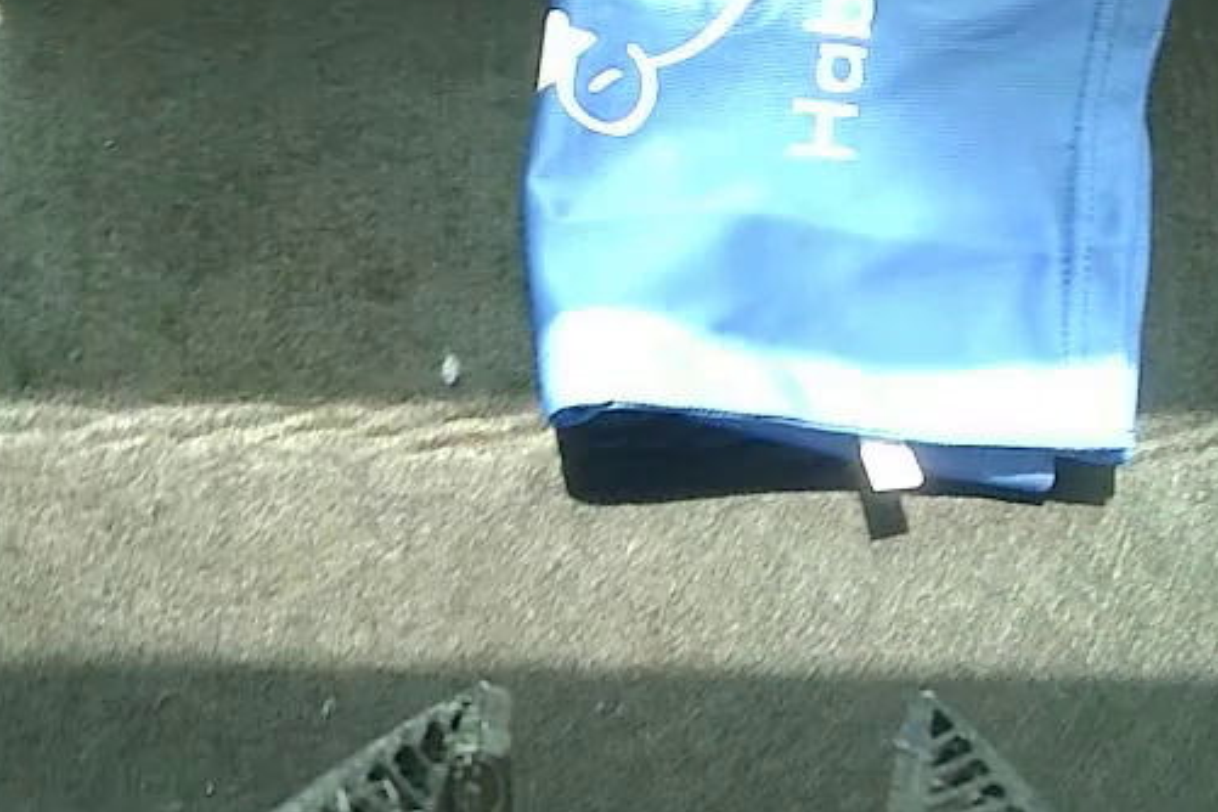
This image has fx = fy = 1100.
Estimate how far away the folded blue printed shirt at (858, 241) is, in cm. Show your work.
Real span ≈ 18.7 cm
Opposite edges: (523, 241), (1148, 241)
Apparent span = 1148 − 523 = 625 px
Distance from the camera = focal length × real span ÷ apparent span = 1100 × 18.7 ÷ 625 = 32.9 cm
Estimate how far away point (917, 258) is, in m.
0.322
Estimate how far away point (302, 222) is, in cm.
32.2
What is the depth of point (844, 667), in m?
0.328
